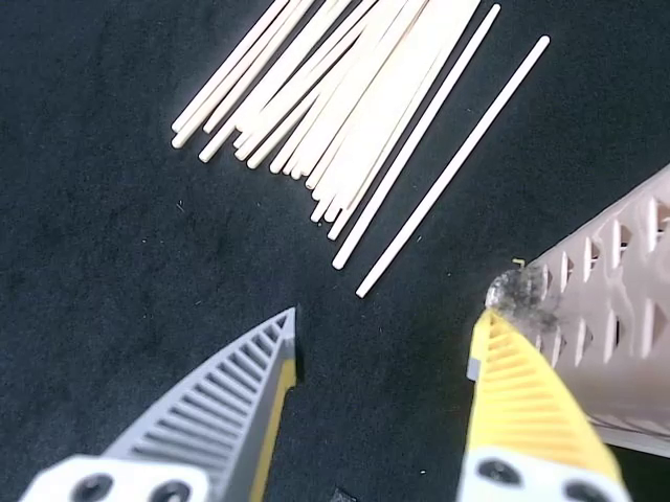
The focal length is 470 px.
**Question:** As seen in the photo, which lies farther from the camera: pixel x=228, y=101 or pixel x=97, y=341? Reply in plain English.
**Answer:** Looks like pixel x=228, y=101.

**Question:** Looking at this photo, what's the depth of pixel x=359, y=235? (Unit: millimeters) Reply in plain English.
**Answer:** It's 248 mm away.

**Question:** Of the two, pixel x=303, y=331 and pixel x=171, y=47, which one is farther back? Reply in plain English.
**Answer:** The more distant is pixel x=171, y=47.

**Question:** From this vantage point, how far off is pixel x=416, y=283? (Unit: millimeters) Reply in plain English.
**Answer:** I'd say 243 mm.

